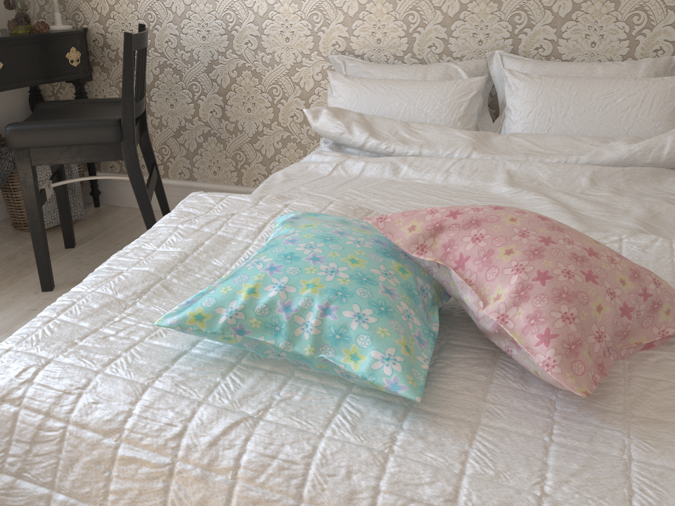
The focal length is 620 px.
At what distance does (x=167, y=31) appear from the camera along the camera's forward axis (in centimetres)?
251

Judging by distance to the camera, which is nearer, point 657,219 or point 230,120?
point 657,219

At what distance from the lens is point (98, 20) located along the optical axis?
102 inches

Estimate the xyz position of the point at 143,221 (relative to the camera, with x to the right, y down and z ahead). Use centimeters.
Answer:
(-86, -14, 274)

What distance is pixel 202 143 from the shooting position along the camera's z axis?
2663 mm

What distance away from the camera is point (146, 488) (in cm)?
77

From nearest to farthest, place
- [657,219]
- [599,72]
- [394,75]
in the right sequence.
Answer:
[657,219] → [599,72] → [394,75]

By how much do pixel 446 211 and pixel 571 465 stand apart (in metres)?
0.37

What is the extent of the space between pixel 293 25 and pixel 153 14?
0.63 meters

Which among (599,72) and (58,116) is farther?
(58,116)

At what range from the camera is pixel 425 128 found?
6.08 ft

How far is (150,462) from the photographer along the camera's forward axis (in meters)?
0.77

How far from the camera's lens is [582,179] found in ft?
5.17

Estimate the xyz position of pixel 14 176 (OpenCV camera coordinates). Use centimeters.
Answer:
(-133, -31, 253)

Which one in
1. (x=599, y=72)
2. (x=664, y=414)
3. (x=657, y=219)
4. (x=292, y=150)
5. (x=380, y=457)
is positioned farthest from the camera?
(x=292, y=150)

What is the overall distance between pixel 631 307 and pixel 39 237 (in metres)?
1.86

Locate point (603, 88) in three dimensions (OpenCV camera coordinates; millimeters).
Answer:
(788, -485, 1799)

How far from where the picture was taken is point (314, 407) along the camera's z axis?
2.57ft

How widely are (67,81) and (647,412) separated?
2.63 meters

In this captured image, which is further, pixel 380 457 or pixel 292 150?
pixel 292 150

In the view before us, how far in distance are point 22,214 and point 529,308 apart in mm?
2434

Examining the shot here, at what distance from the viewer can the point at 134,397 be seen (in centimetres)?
81

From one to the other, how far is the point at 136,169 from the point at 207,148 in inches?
26.1
